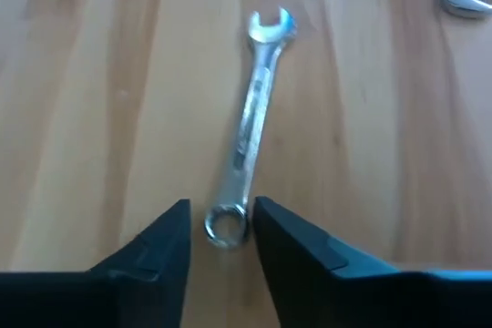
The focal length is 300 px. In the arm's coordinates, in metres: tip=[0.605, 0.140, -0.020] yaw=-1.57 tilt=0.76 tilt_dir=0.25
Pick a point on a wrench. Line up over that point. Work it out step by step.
Wrench: at (269, 37)
Going straight down, the gripper lands at: (236, 212)
Offset right in the picture: about 0.017 m
Offset up in the picture: about 0.060 m
Picture right, in the arm's axes = (cos(yaw), sin(yaw)) = (cos(-1.57), sin(-1.57)) = (0.001, -1.000)
Picture up, in the arm's axes = (-sin(yaw), cos(yaw)) = (1.000, 0.001)
Move = offset right * picture right + offset up * picture up = 0.017 * (0.001, -1.000) + 0.060 * (1.000, 0.001) = (0.060, -0.017) m
New position = tip + move = (0.605, 0.140) + (0.060, -0.017) = (0.665, 0.123) m
Length of the move = sqrt(0.060^2 + (-0.017)^2) = 0.062 m
Already lined up (within 0.02 m)? 0.062 >= 0.02, so no
